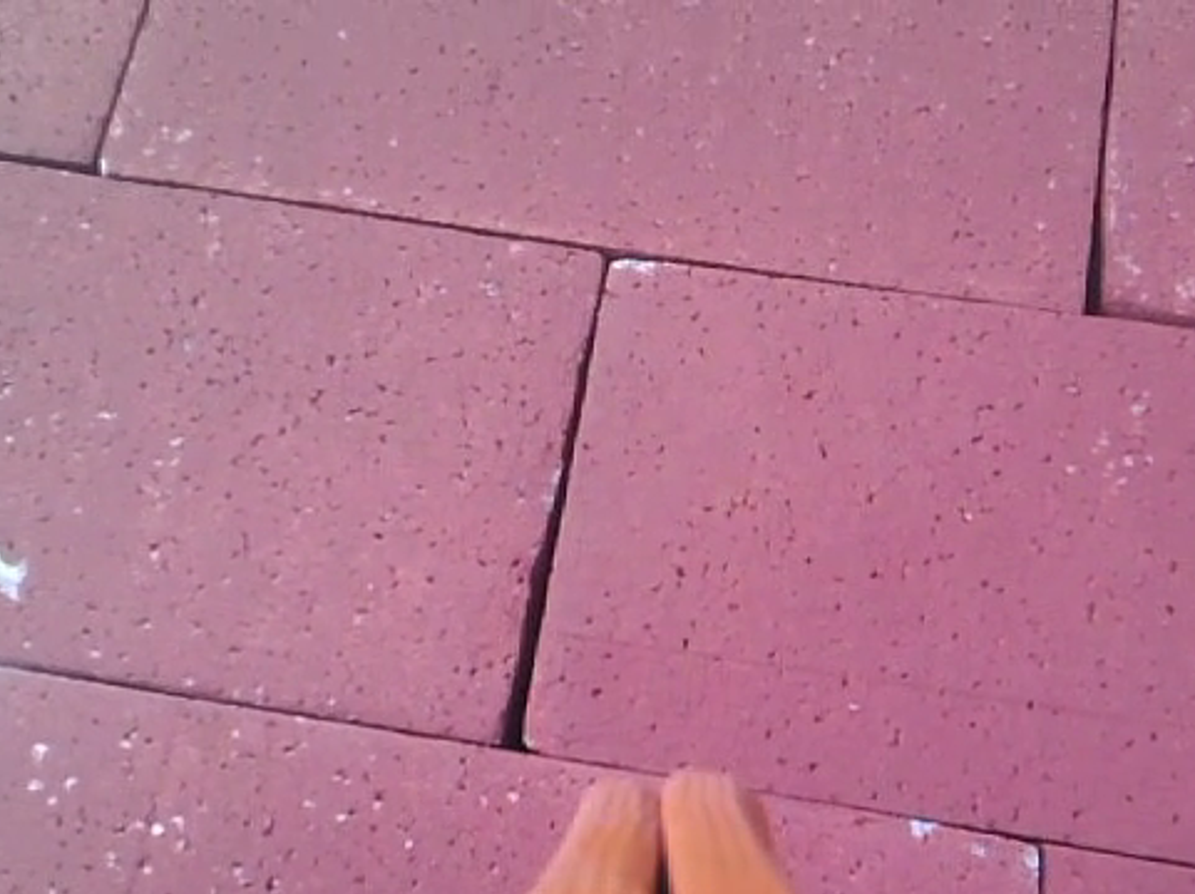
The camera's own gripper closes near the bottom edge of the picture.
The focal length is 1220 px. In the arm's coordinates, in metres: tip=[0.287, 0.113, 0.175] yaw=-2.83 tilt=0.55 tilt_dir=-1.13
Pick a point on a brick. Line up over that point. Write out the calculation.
Brick: at (1049, 577)
Spot straight below the gripper: (706, 820)
Gap right in the image ≈ 0.075 m
Gap up in the image ≈ 0.054 m
Image right, in the arm's axes = (cos(yaw), sin(yaw)) = (cos(-2.83), sin(-2.83)) = (-0.952, -0.307)
Image up, in the arm's axes = (-sin(yaw), cos(yaw)) = (0.307, -0.952)
Move = gap right × image right + gap up × image up = 0.075 × (-0.952, -0.307) + 0.054 × (0.307, -0.952) = (-0.055, -0.074) m
Goal = tip + move = (0.287, 0.113) + (-0.055, -0.074) = (0.232, 0.039) m
Distance to move = √((-0.055)² + (-0.074)²) = 0.092 m
Lined up already (within 0.02 m)? 0.092 ≥ 0.02, so no
